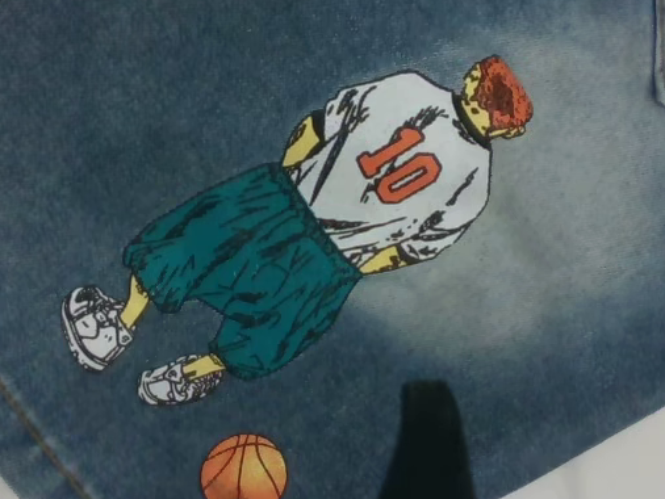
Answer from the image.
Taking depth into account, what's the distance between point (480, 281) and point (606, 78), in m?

I get 0.074 metres.

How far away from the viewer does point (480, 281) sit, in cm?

Its depth is about 25.4 centimetres.

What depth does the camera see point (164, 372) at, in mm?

Its depth is about 248 millimetres.

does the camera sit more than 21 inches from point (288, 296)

No

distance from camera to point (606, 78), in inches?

It's roughly 9.9 inches from the lens.

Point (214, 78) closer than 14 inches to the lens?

Yes

